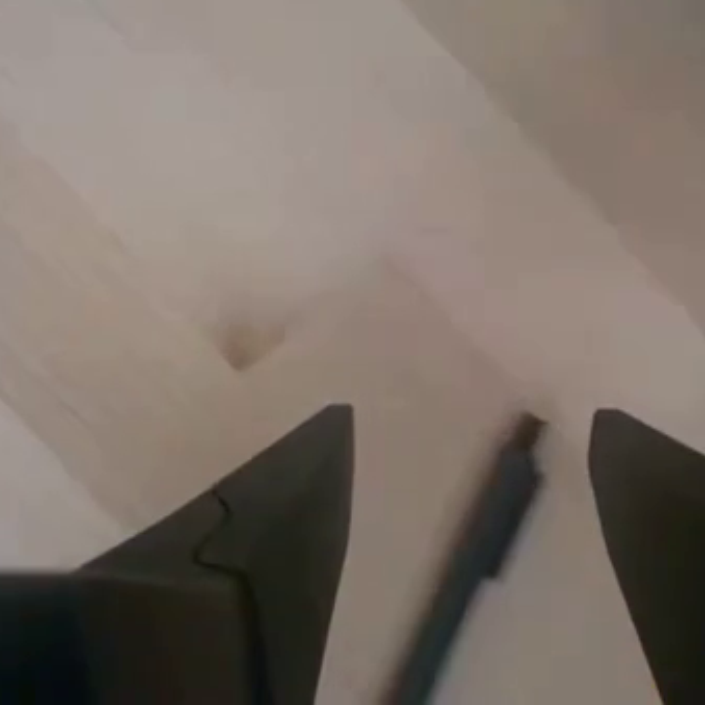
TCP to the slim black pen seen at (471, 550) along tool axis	49 mm
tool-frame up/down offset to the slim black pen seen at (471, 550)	61 mm down
